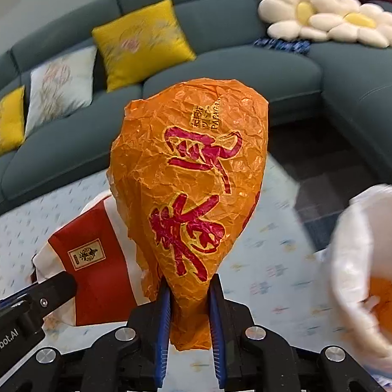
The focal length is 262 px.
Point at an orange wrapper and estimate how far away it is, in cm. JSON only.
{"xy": [189, 190], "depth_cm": 10.7}
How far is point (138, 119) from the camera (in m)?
0.12
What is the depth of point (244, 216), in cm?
11.4
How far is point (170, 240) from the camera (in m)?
0.11
